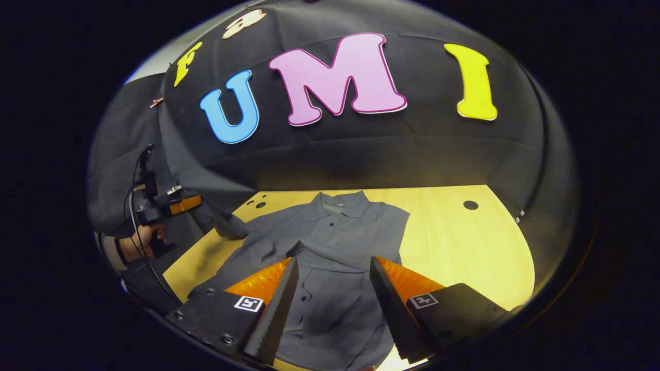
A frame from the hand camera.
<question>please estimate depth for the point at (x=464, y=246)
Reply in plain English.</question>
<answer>The camera sees the point at (x=464, y=246) at a depth of 0.255 m.</answer>
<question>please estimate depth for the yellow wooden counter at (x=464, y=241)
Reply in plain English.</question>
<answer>The camera sees the yellow wooden counter at (x=464, y=241) at a depth of 0.266 m.</answer>
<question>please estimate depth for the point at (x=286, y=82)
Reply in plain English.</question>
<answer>The camera sees the point at (x=286, y=82) at a depth of 0.384 m.</answer>
